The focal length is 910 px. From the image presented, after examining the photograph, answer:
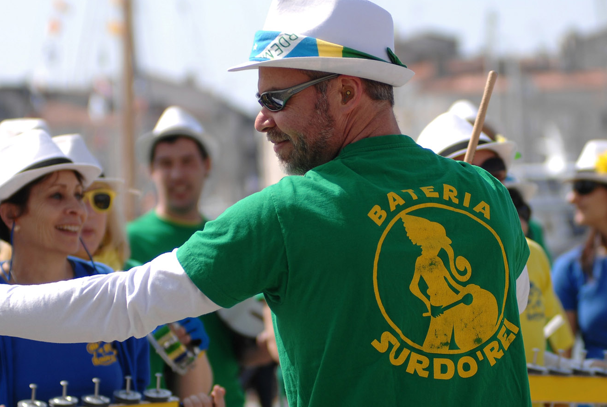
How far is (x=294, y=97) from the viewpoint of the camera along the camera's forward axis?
2336 mm

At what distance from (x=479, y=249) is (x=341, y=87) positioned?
541 millimetres

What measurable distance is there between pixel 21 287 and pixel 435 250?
983 millimetres

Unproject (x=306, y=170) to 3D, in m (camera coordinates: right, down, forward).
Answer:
(0.01, -0.09, 2.39)

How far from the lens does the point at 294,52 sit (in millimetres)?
2292

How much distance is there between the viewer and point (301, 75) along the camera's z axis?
2.33 m

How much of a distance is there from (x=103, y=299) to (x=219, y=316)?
279 cm

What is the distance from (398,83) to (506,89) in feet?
169

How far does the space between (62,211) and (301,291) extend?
1676 mm

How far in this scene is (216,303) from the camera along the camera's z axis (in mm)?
2148

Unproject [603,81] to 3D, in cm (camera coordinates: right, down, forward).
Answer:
(2055, -835, 6175)

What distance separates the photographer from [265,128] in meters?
2.40

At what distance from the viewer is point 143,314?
2147mm

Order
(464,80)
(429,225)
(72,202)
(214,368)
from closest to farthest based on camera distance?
1. (429,225)
2. (72,202)
3. (214,368)
4. (464,80)

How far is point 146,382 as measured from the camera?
3.55 metres

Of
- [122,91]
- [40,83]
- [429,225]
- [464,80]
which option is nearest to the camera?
[429,225]

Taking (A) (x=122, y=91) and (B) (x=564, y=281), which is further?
(A) (x=122, y=91)

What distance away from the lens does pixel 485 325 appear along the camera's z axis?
7.35 feet

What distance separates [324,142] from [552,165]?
447 inches

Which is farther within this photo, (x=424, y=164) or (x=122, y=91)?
(x=122, y=91)

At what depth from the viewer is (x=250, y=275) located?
2.13 m

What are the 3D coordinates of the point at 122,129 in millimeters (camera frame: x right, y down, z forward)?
(-3332, -1365, 17004)

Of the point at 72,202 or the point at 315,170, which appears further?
the point at 72,202
